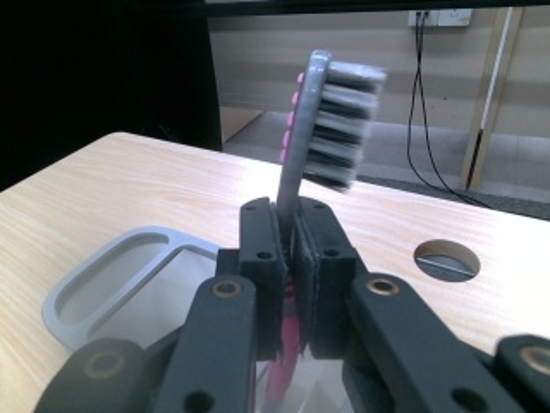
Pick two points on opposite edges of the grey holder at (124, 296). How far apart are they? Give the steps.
True span: about 7.9 cm
Opposite edges: (62, 342), (203, 241)
Span in pixels = sqrt((203 - 62)^2 + (342 - 241)^2) = 173 px
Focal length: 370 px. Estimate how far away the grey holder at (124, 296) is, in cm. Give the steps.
Depth = focal length * true span / span in pixels = 370 * 7.9 / 173 = 16.9 cm
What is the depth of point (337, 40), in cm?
135.8
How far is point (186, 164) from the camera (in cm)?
51.8
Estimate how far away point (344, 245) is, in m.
0.081
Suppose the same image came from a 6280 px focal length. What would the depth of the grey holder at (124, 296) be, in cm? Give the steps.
Depth = focal length * true span / span in pixels = 6280 * 7.9 / 173 = 286.8 cm
